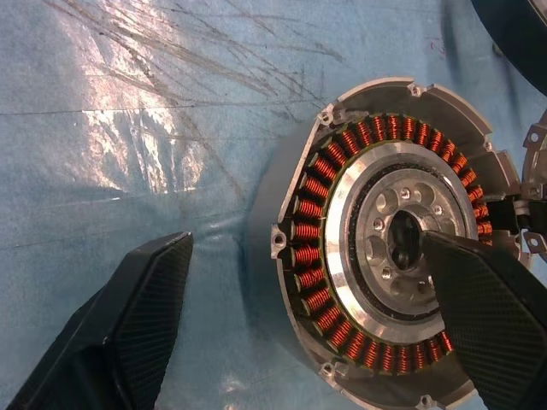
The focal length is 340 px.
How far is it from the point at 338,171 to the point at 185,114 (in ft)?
0.175

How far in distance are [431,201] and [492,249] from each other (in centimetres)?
4.2

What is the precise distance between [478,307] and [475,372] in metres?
0.015

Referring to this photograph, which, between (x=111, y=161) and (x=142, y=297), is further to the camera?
(x=111, y=161)

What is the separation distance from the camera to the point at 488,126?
125 mm

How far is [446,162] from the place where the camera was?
12.2 cm

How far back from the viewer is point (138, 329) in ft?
0.214

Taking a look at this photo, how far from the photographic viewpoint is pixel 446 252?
8.6 centimetres

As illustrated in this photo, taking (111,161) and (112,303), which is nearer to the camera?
(112,303)

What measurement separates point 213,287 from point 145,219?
3.1 cm

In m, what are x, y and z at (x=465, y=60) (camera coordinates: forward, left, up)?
(0.165, -0.096, 0.073)

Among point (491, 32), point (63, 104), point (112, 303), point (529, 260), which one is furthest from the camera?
point (491, 32)

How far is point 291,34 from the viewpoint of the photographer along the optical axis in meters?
0.128

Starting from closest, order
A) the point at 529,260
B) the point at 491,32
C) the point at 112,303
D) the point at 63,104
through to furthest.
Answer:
1. the point at 112,303
2. the point at 63,104
3. the point at 529,260
4. the point at 491,32

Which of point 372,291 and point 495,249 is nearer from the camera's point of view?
point 495,249

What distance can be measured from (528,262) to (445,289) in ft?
0.227

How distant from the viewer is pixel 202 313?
4.26 inches

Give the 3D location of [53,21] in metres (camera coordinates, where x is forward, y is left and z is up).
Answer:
(0.098, 0.064, 0.055)

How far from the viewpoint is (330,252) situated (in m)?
0.101

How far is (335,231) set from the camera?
0.334ft

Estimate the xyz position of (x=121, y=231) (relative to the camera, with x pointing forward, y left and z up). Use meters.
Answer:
(0.101, 0.044, -0.007)

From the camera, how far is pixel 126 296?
65mm

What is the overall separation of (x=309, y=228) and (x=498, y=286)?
0.159ft
